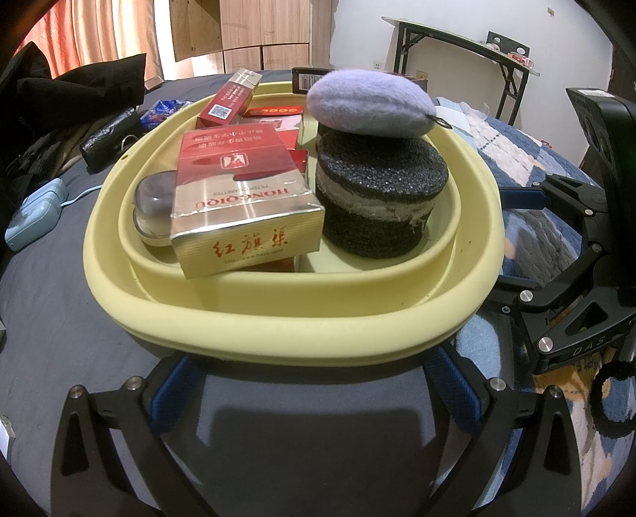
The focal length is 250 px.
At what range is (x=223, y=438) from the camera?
0.077 m

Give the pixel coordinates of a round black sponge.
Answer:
[378,199]

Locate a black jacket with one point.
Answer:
[79, 95]

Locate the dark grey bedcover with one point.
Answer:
(51,326)

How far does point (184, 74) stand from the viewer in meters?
1.365

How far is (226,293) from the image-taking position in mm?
83

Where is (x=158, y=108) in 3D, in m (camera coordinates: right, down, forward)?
(-0.201, -0.192, 0.216)

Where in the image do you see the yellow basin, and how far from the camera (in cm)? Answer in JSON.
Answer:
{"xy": [278, 330], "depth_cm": 6.2}

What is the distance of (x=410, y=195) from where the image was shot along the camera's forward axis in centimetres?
8.7

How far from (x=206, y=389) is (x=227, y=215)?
76 mm

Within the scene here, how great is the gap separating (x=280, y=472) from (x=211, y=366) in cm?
5.6

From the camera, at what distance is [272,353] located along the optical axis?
0.202 ft

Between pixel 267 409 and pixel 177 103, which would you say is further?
pixel 177 103

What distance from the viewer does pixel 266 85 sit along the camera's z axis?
0.189 metres

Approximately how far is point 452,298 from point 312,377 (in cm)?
6.4

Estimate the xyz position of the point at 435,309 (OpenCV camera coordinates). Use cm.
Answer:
(3.5, 1.5, 6.5)

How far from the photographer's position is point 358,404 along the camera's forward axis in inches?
3.47

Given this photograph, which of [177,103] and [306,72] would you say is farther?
[177,103]

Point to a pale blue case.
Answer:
[33,217]

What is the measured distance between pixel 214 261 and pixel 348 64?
2015mm

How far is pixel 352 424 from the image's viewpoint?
83 mm

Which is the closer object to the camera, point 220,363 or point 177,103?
point 220,363

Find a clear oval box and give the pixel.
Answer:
(153,207)
